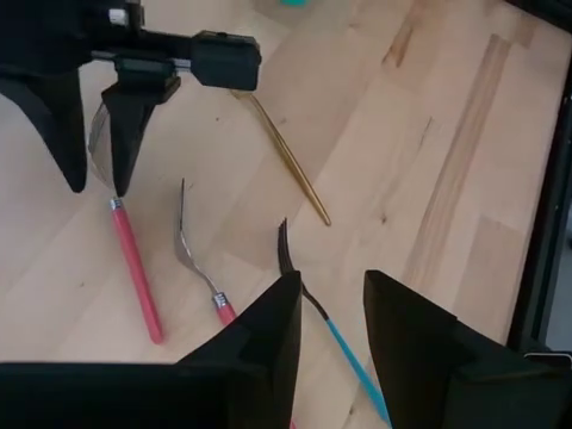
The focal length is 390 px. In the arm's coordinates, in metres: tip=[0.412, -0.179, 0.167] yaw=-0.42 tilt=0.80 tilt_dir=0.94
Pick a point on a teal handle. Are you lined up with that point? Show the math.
Teal handle: pixel (352, 356)
Where the gripper would land if lowered vertically: (258, 350)
Offset right in the picture ≈ 0.064 m
Offset up in the picture ≈ -0.004 m
Picture right, in the arm's axes = (cos(yaw), sin(yaw)) = (cos(-0.42), sin(-0.42)) = (0.913, -0.408)
Picture up, in the arm's axes = (-sin(yaw), cos(yaw)) = (0.408, 0.913)
Move = offset right × picture right + offset up × picture up = 0.064 × (0.913, -0.408) + (-0.004) × (0.408, 0.913) = (0.057, -0.030) m
Goal = tip + move = (0.412, -0.179) + (0.057, -0.030) = (0.469, -0.209) m
Distance to move = √(0.057² + (-0.030)²) = 0.064 m
Lined up (within 0.02 m)? 0.064 ≥ 0.02, so no
